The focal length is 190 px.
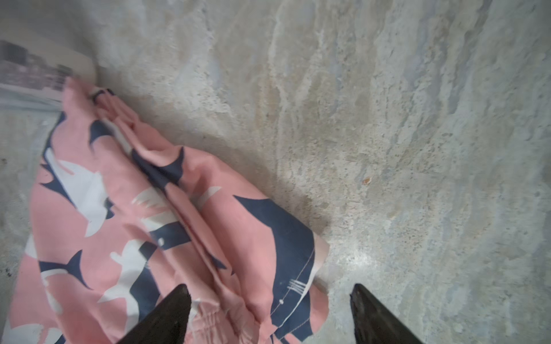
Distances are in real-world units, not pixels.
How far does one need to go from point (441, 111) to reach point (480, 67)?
0.094 ft

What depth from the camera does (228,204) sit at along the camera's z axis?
0.473ft

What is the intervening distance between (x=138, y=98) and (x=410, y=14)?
207 mm

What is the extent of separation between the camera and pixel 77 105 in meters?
0.139

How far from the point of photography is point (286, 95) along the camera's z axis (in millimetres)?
142

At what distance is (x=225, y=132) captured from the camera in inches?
6.09

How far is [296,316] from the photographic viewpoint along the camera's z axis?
141 mm

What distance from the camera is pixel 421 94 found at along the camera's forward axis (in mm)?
126

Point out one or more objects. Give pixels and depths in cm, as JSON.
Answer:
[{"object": "pink garment", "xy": [143, 226], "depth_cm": 13.0}]

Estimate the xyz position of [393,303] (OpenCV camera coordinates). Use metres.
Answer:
(0.100, 0.086, 0.149)

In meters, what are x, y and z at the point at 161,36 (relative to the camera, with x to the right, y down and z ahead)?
(-0.082, -0.111, 0.154)

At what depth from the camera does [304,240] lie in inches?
5.21

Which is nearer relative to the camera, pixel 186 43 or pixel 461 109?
pixel 461 109

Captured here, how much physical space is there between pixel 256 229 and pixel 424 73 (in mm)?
147

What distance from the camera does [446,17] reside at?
0.118 m

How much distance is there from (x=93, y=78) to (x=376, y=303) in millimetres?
246
